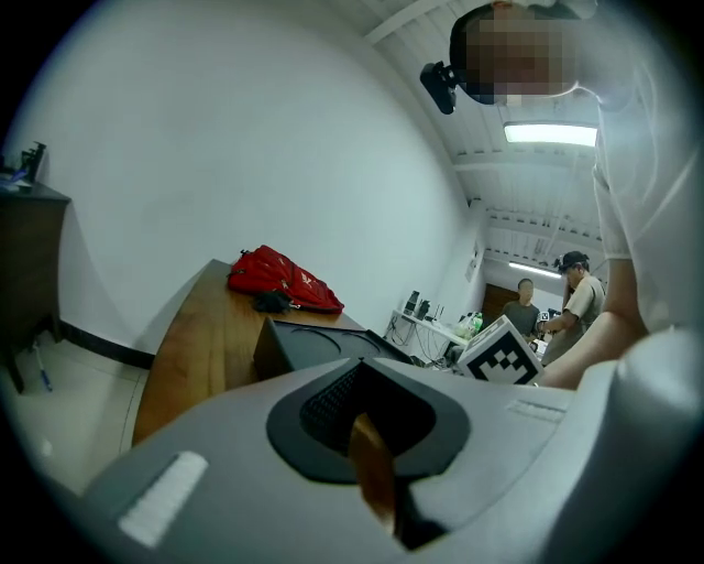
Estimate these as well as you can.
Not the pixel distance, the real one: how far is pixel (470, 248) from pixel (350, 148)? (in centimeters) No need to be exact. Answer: about 222 centimeters
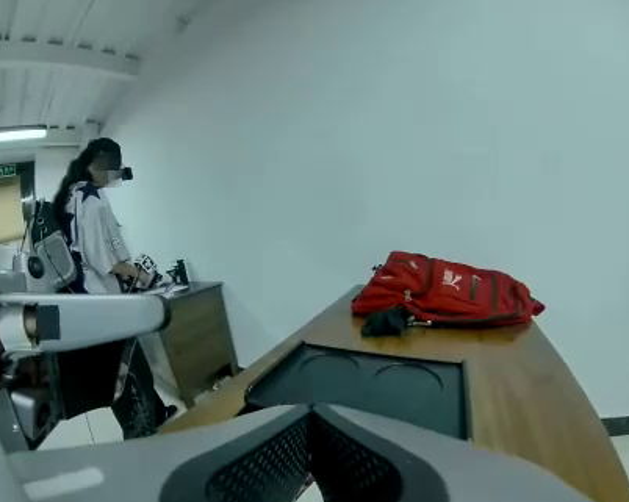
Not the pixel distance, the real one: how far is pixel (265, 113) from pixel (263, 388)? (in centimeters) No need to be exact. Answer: about 123 centimeters
